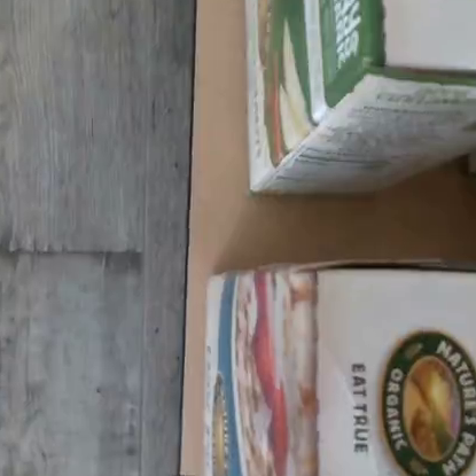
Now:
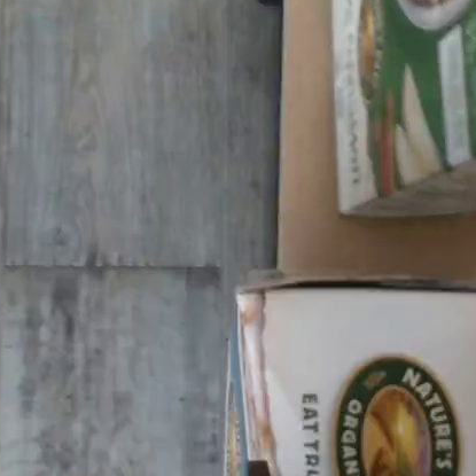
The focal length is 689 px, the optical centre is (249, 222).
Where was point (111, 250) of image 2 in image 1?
[26, 234]
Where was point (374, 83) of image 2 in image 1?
[267, 47]
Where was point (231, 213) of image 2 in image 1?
[153, 197]
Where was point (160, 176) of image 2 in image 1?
[78, 157]
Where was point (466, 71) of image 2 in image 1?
[320, 14]
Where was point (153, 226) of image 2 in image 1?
[70, 210]
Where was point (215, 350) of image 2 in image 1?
[134, 338]
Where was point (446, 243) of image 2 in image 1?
[361, 223]
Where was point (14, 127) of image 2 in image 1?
out of view
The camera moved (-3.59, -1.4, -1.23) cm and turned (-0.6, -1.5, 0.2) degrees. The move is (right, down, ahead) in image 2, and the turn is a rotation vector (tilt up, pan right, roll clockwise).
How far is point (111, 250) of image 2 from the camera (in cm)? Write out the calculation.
Same point in image 1: (26, 234)
Lens distortion: small
With the camera's turn undone = (26, 234) rotated by (0.6, 1.5, -0.2) degrees = (46, 227)
Disparity in x = 46 - 111 = -65 px
Pixels from centre = 46 - 249 = -203 px
Depth = (focal length · move right - pixels from centre · move ahead) / disparity = (689 · (-3.59) - (-203) · (-1.23)) / (-65) = (-2473.51 - 249.69) / (-65) = -2723.2 / (-65) = 41.9 cm
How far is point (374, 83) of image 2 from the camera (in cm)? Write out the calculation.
Same point in image 1: (267, 47)
Lens distortion: small
With the camera's turn undone = (267, 47) rotated by (0.6, 1.5, -0.2) degrees = (285, 39)
Disparity in x = 285 - 374 = -89 px
Pixels from centre = 285 - 249 = 36 px
Depth = (focal length · move right - pixels from centre · move ahead) / disparity = (689 · (-3.59) - 36 · (-1.23)) / (-89) = (-2473.51 - (-44.28)) / (-89) = -2429.23 / (-89) = 27.3 cm
